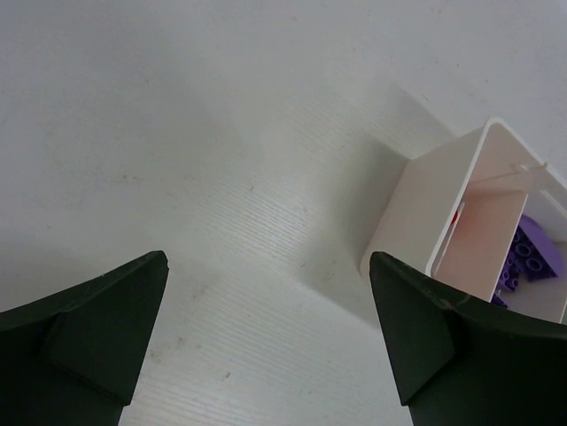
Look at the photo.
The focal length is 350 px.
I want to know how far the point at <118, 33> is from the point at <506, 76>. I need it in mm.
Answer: about 400 mm
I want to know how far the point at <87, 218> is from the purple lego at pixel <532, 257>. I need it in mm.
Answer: about 378 mm
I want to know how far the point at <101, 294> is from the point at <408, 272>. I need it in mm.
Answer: about 93 mm
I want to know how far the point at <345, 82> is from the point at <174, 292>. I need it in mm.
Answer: about 227 mm
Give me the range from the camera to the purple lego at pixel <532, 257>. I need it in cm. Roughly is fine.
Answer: about 32 cm
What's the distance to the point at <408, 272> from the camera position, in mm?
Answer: about 114 mm
